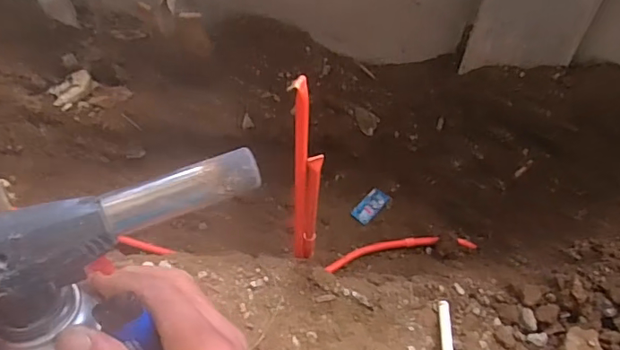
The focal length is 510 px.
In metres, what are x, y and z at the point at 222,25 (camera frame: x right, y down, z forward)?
(-0.259, -0.442, 1.498)

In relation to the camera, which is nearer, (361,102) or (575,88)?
(575,88)

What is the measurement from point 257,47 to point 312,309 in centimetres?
81.9

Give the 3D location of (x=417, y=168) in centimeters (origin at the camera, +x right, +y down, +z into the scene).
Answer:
(30.8, -1.9, 145.6)

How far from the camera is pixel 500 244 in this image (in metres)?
1.329

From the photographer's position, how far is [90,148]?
1.473 m

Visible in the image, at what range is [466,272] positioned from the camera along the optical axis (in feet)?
4.065

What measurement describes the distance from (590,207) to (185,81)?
1.128 meters

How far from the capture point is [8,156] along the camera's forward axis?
1.482m

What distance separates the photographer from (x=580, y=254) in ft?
3.794

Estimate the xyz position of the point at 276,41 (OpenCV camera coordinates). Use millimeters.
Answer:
(-100, -397, 1508)

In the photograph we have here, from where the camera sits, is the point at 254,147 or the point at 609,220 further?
the point at 254,147

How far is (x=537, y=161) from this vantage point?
1335 millimetres

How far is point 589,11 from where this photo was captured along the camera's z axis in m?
1.201

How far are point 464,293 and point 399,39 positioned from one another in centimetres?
74.5

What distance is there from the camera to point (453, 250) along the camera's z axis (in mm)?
1345

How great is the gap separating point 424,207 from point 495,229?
0.200 meters

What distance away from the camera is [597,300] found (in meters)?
1.070

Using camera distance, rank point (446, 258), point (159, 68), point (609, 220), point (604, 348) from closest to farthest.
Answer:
1. point (604, 348)
2. point (609, 220)
3. point (446, 258)
4. point (159, 68)

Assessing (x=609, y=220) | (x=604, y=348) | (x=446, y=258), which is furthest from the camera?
(x=446, y=258)

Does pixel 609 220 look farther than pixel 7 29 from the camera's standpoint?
No

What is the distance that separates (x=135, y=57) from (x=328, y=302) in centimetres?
99.0

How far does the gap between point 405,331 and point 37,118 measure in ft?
3.965
